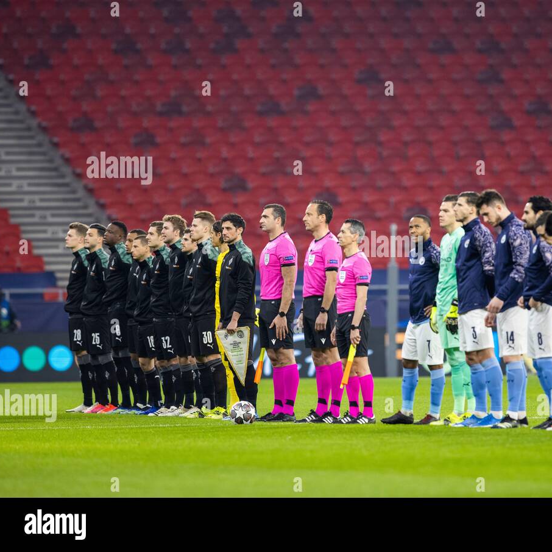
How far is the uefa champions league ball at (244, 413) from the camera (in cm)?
1238.3
